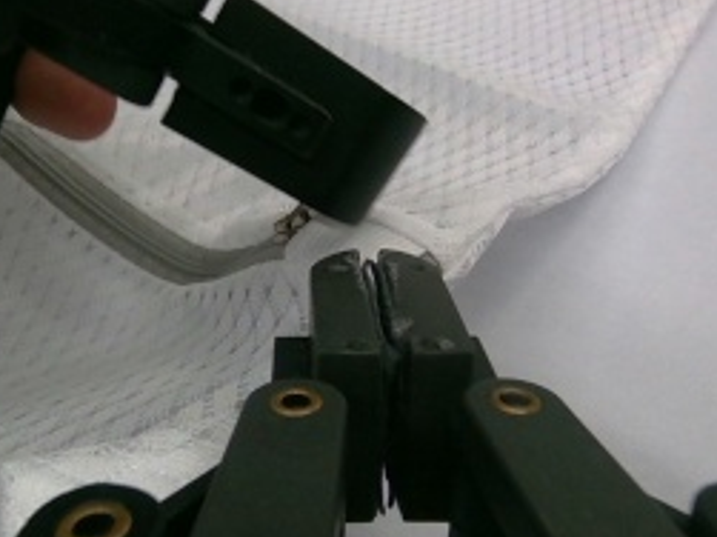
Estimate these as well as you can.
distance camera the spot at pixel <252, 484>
In this image, the depth of the spot at pixel <252, 484> is roughly 2.3 inches.
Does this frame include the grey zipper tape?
yes
